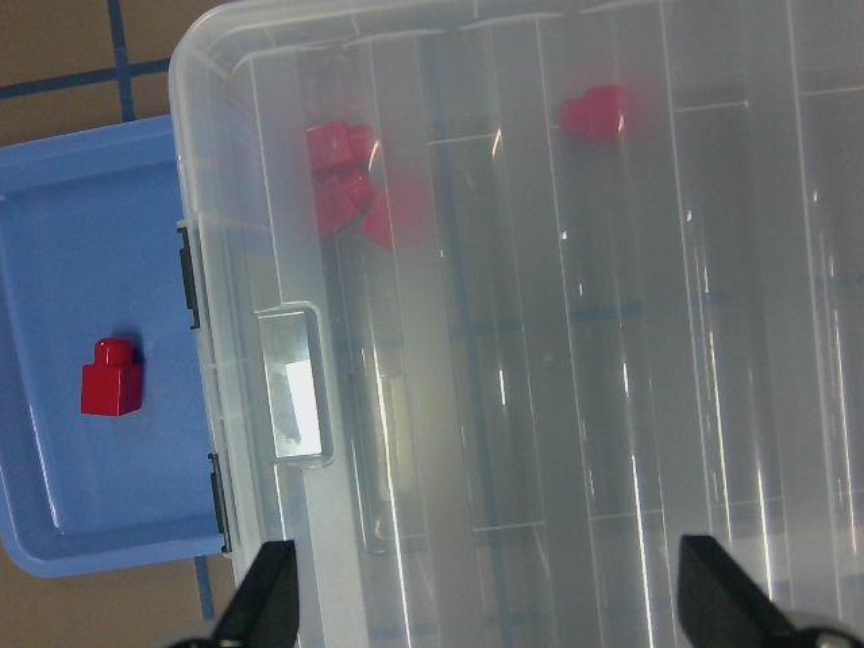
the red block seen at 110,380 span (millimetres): 60
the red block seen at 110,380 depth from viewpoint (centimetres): 47.4
